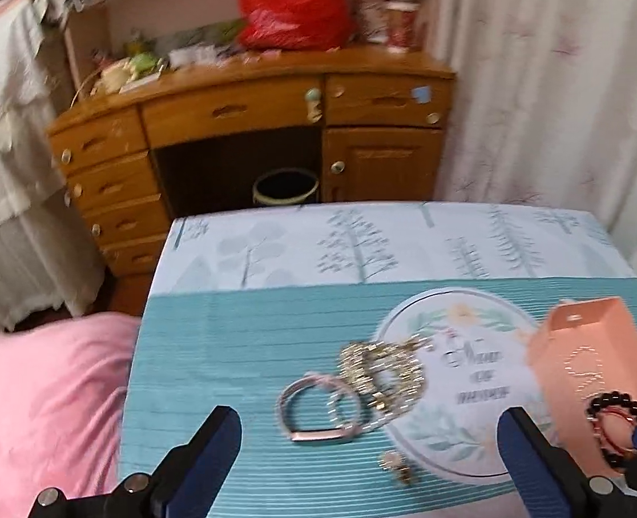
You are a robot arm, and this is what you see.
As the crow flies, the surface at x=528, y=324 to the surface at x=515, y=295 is 40 mm.
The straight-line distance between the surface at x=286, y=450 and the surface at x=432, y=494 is 122 mm.
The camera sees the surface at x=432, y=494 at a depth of 213 mm.
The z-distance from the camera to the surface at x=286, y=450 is 248 mm.
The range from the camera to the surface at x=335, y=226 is 434 mm.
